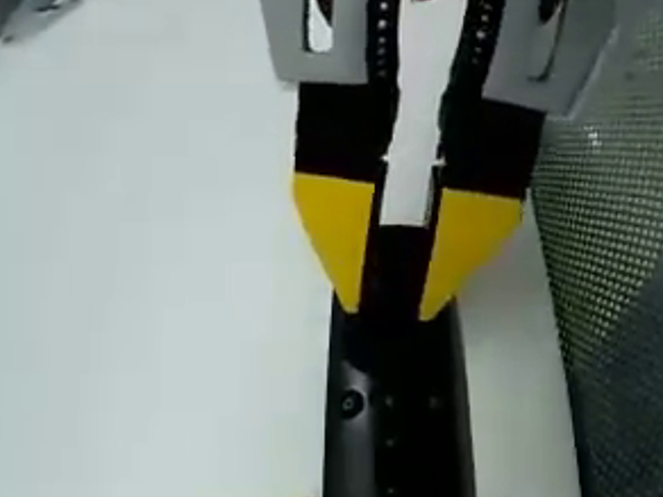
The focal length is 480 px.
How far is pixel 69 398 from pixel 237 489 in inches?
2.95

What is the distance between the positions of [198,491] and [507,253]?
0.460ft

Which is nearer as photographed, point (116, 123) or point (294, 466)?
point (294, 466)

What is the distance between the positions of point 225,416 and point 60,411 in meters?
0.07

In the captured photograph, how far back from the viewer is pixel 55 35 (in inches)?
15.72

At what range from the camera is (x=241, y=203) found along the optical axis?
0.679 ft

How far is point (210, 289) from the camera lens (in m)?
0.18

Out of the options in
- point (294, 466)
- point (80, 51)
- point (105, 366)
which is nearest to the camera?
point (294, 466)

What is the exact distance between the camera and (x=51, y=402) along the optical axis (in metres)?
0.15

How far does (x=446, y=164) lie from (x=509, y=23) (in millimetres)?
38

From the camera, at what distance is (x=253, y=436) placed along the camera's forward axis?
14.1 centimetres

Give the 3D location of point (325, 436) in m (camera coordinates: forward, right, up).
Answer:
(0.133, -0.003, -0.055)

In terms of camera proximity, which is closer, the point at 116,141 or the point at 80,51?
the point at 116,141

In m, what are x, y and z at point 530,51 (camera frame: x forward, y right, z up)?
(0.095, 0.043, 0.045)

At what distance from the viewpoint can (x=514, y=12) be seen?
0.295ft

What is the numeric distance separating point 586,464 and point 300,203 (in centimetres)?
11.6

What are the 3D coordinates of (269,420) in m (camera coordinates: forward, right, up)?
(0.144, -0.021, -0.054)

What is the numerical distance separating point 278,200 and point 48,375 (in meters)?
0.12

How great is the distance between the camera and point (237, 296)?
17.6 cm

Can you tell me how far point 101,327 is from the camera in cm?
17.2

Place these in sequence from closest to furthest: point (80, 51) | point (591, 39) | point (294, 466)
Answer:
point (591, 39), point (294, 466), point (80, 51)

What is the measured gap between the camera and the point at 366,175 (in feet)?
0.39

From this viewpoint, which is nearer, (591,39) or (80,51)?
(591,39)
